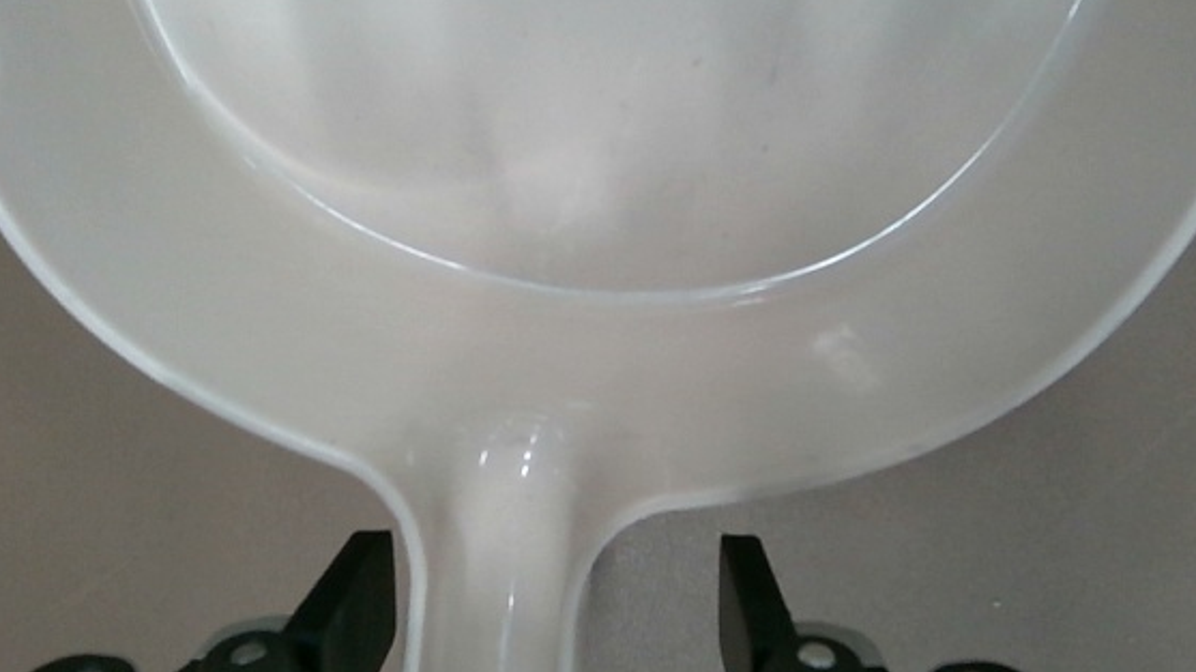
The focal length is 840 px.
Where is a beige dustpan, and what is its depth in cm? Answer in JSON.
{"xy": [643, 86], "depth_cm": 17.1}
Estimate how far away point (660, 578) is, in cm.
21.6
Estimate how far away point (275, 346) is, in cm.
14.9
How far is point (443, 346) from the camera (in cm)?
16.5
